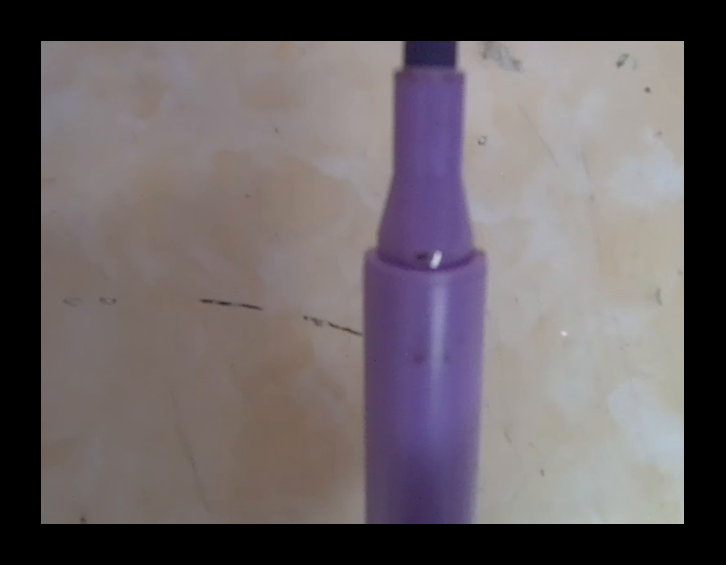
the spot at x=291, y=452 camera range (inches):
5.1
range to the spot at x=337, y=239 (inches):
5.2
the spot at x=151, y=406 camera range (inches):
5.2
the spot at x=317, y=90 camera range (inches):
5.3
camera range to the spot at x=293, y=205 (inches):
5.3
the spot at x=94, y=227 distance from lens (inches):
5.3
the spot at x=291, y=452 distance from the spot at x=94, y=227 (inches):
2.6
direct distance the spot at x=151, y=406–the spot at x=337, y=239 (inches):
2.2
